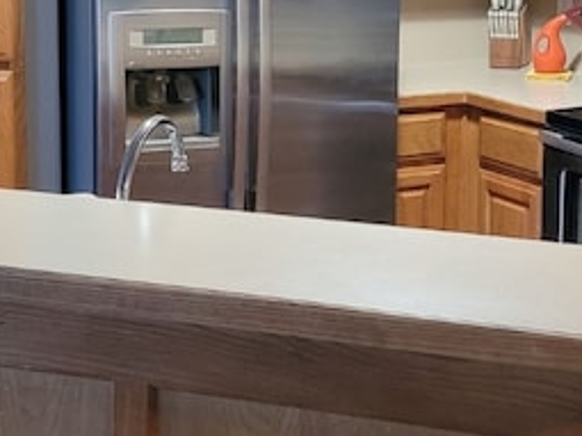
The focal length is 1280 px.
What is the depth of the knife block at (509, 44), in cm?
451.2
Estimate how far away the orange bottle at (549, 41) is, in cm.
426.6
